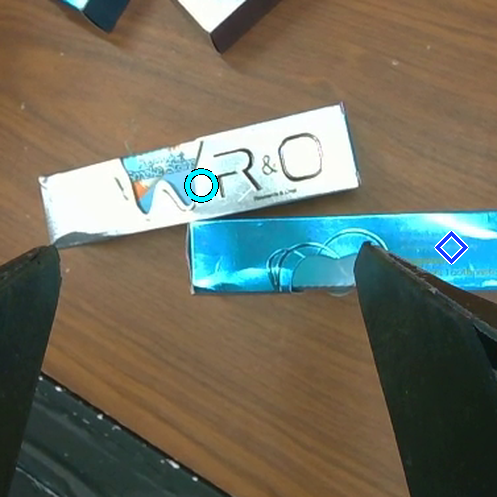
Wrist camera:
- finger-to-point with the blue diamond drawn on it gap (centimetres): 16.0
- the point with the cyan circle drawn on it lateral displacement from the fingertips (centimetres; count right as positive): -0.4
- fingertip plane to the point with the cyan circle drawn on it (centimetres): 11.0
